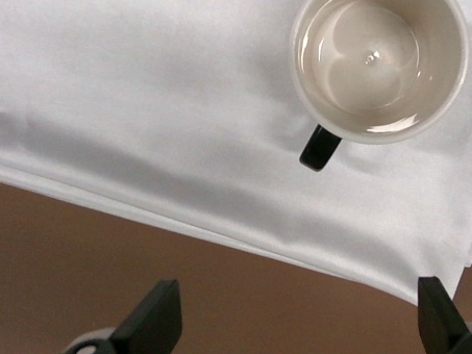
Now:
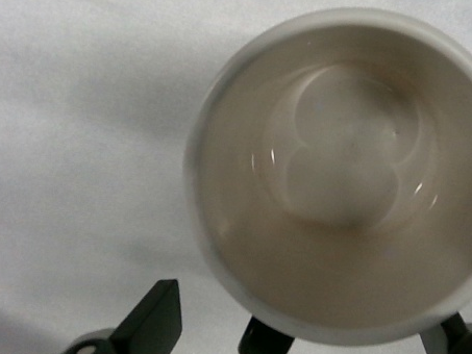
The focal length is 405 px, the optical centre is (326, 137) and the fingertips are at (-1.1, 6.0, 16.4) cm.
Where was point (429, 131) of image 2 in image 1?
[423, 47]
